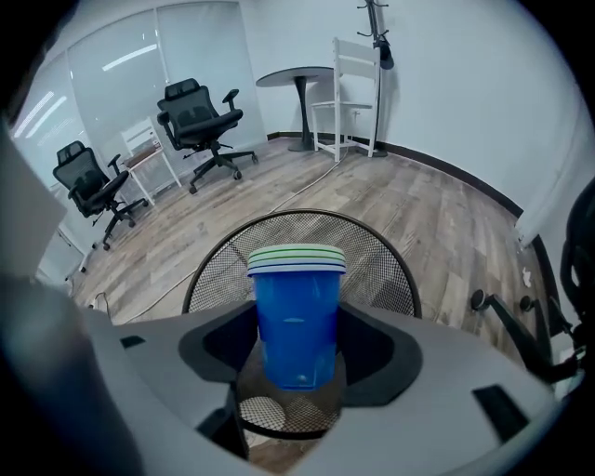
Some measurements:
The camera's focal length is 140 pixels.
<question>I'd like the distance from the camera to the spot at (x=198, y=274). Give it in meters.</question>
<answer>Maybe 0.135 meters.</answer>
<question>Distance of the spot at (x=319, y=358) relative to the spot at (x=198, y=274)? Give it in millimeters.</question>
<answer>Straight line: 145 millimeters.</answer>
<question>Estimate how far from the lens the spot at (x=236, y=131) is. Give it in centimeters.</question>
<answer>It's roughly 158.9 centimeters from the lens.</answer>
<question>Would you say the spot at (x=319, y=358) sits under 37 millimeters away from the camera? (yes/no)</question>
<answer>No</answer>
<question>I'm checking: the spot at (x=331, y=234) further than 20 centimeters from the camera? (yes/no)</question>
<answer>Yes</answer>
